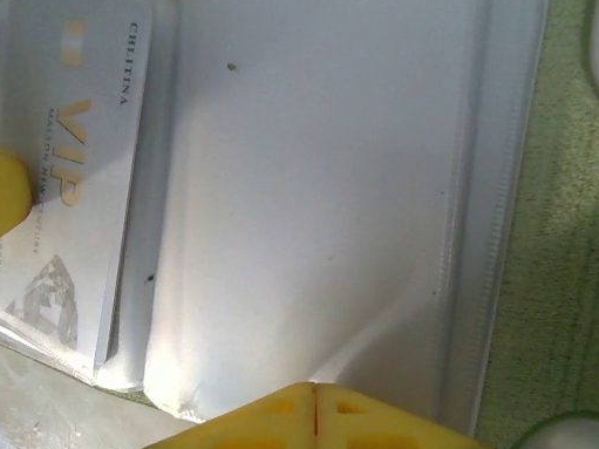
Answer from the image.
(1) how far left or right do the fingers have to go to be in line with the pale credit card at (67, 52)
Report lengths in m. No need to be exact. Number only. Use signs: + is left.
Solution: 0.06
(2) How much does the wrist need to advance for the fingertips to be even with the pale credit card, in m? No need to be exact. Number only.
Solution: 0.05
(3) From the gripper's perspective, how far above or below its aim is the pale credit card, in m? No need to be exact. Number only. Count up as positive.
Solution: 0.06
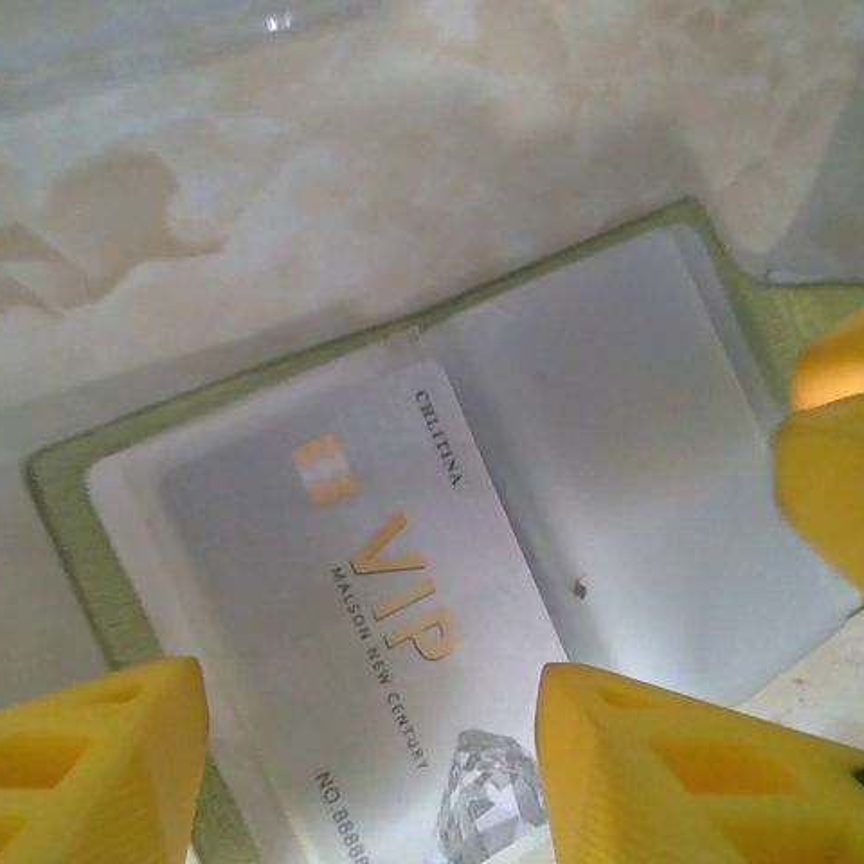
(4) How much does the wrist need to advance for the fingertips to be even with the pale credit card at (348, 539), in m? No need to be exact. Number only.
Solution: 0.04
